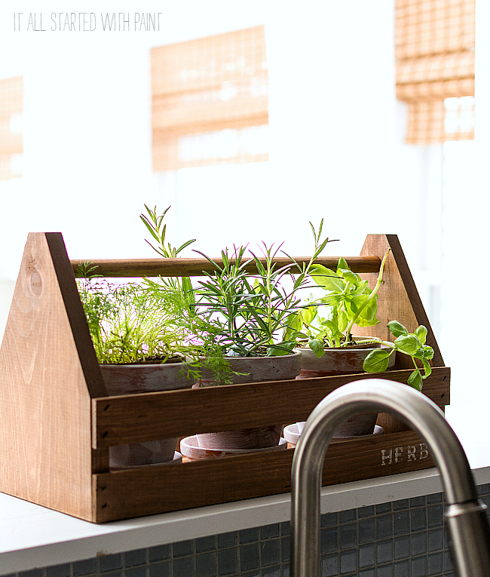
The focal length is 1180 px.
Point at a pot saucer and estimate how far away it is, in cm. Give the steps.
Pixel: (218, 453)
Edges: (180, 449), (286, 448)
Size in the image = sqrt((286 - 180)**2 + (449 - 448)**2) = 106 px
Physical size ~ 14.9 cm
Distance from the camera = focal length * physical size / size in the image = 1180 * 14.9 / 106 = 165.9 cm
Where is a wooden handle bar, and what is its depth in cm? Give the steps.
Pixel: (206, 265)
Edges: (75, 268), (380, 261)
Size in the image = sqrt((380 - 75)**2 + (268 - 261)**2) = 305 px
Physical size ~ 43.4 cm
Distance from the camera = focal length * physical size / size in the image = 1180 * 43.4 / 305 = 167.9 cm
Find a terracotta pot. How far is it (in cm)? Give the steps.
Pixel: (143, 385)
Edges: (139, 465), (145, 364)
Size in the image = sqrt((145 - 139)**2 + (465 - 364)**2) = 101 px
Physical size ~ 13.3 cm
Distance from the camera = focal length * physical size / size in the image = 1180 * 13.3 / 101 = 155.4 cm
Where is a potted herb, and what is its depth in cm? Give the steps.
Pixel: (138, 348)
Edges: (127, 284), (158, 461)
Size in the image = sqrt((158 - 127)**2 + (461 - 284)**2) = 180 px
Physical size ~ 24.2 cm
Distance from the camera = focal length * physical size / size in the image = 1180 * 24.2 / 180 = 158.6 cm
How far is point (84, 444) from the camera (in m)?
1.484
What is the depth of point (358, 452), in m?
1.696
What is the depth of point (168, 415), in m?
1.527
